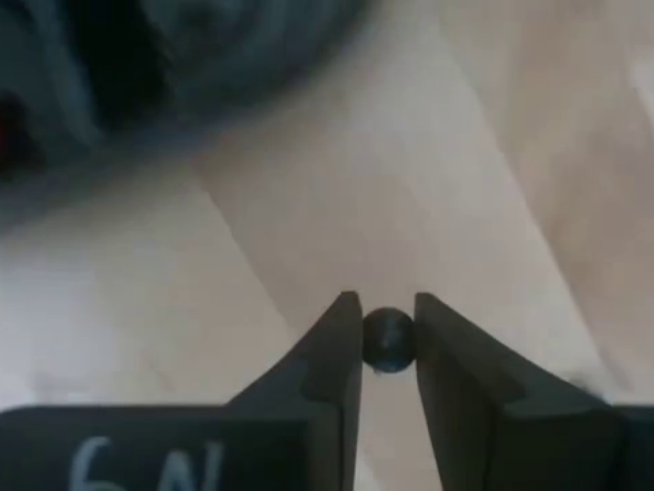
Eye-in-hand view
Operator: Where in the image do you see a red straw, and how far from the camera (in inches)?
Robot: No red straw visible.
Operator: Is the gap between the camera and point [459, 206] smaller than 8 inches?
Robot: Yes.
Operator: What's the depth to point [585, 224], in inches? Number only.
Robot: 5.7
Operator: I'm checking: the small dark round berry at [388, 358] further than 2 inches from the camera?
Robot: Yes.
